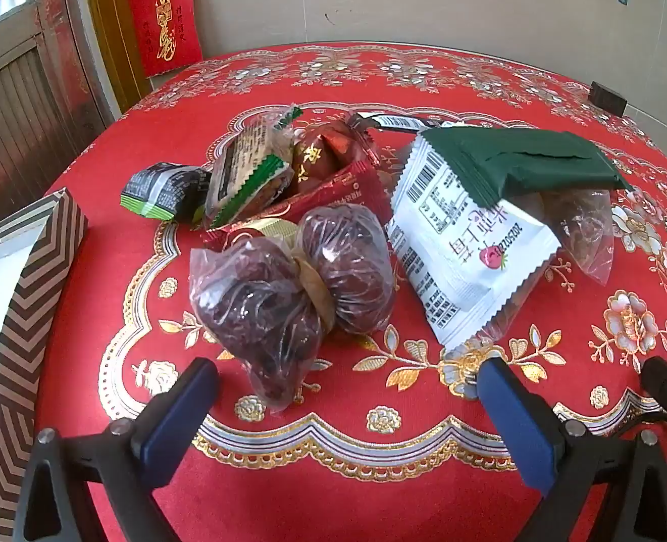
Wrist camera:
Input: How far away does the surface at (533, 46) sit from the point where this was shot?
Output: approx. 38.4 centimetres
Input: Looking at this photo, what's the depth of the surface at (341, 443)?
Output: approx. 9.8 centimetres
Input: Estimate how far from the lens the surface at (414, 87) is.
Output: approx. 28.4 centimetres
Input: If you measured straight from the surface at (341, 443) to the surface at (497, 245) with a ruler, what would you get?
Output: approx. 8.6 centimetres
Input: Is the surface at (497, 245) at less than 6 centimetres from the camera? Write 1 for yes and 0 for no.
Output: 0
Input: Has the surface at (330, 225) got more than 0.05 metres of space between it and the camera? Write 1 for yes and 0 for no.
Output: 1
